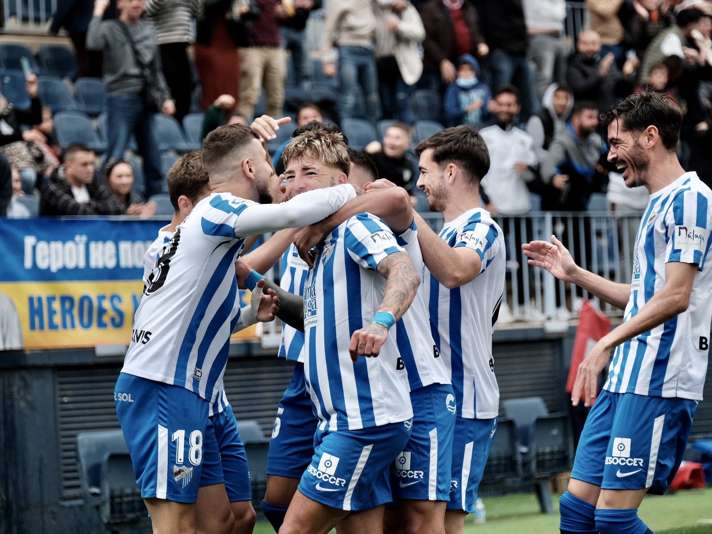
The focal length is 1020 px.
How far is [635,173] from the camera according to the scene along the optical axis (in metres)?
5.25

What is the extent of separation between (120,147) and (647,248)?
23.6ft

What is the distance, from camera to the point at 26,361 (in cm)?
836

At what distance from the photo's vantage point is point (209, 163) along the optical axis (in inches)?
195

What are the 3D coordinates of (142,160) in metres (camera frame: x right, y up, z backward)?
(-2.40, 1.19, -11.47)

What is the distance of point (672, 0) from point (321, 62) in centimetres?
576

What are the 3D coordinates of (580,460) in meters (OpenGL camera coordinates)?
(1.15, -0.99, -5.19)

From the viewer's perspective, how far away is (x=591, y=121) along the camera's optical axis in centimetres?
1196

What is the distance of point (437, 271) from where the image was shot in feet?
16.0

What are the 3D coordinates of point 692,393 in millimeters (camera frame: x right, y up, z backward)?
(1656, -625, -4992)

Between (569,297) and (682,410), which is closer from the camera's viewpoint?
(682,410)

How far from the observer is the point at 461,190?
18.0 feet

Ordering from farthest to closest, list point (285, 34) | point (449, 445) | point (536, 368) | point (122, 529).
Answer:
point (285, 34)
point (536, 368)
point (122, 529)
point (449, 445)

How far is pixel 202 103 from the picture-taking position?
12.7m

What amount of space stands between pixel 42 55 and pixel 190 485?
10.2m

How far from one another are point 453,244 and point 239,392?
459 cm

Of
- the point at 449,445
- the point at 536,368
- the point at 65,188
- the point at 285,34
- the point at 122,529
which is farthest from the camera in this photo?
the point at 285,34

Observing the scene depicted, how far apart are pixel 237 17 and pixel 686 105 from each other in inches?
237

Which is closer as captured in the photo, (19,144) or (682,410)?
(682,410)

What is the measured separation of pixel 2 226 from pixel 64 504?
2.33m

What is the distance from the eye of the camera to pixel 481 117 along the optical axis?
44.2 ft

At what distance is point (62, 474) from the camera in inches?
332
